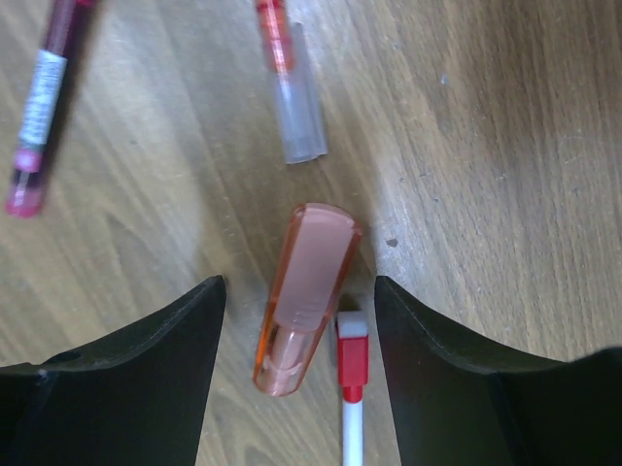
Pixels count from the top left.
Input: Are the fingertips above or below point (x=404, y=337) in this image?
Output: In the image, the fingertips are above point (x=404, y=337).
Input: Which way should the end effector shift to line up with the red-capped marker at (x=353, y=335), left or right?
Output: I'm going with right.
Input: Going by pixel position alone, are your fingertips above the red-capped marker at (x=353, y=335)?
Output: Yep.
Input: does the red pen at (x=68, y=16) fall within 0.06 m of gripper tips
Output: nope
